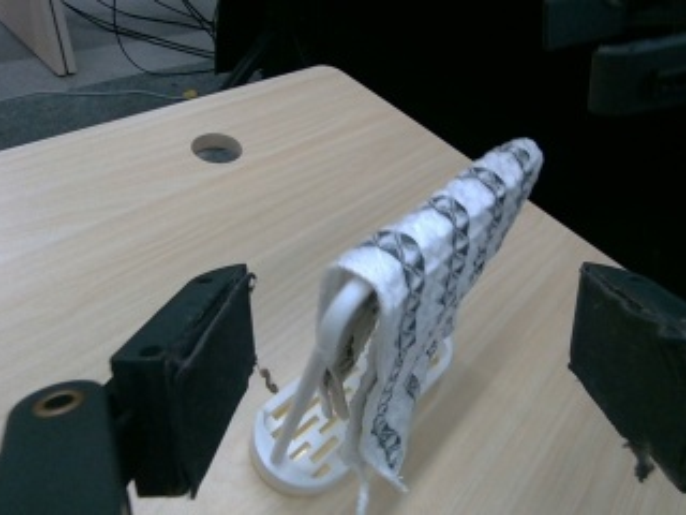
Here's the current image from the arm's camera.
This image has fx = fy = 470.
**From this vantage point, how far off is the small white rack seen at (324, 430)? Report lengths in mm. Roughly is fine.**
303 mm

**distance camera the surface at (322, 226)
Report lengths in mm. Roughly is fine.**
440 mm

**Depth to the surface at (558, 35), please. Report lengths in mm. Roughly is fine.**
232 mm

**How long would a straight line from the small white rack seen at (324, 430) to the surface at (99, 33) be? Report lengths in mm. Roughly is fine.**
1913 mm

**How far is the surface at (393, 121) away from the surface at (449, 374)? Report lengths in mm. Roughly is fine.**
351 mm

